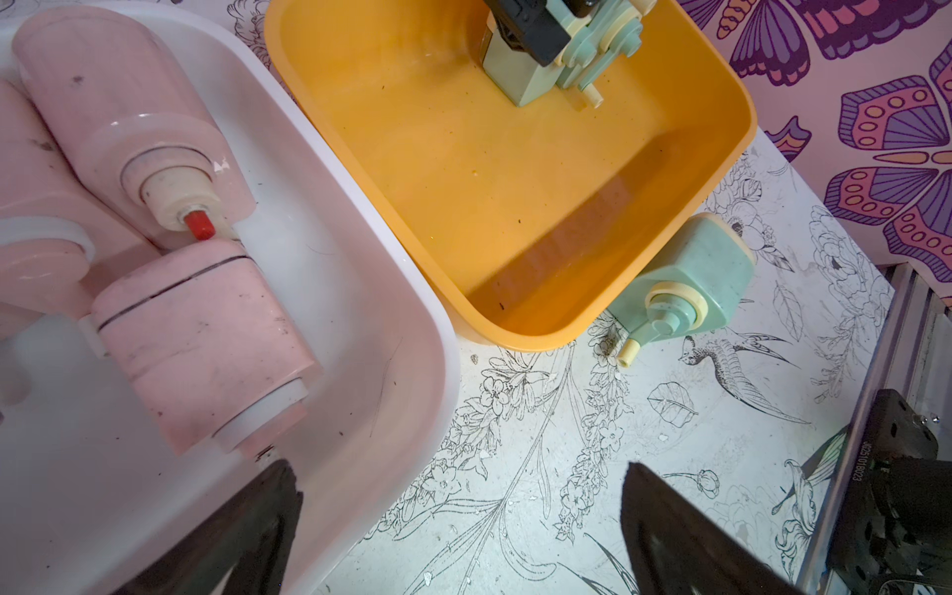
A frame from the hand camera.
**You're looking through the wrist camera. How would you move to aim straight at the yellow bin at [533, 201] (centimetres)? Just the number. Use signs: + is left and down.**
[-6.2, -2.5]

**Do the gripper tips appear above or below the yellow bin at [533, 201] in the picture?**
below

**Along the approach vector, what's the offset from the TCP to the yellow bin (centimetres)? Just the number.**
21.9

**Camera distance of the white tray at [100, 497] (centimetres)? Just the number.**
15.8

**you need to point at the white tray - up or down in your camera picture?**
down

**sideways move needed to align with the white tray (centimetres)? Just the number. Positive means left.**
17.0

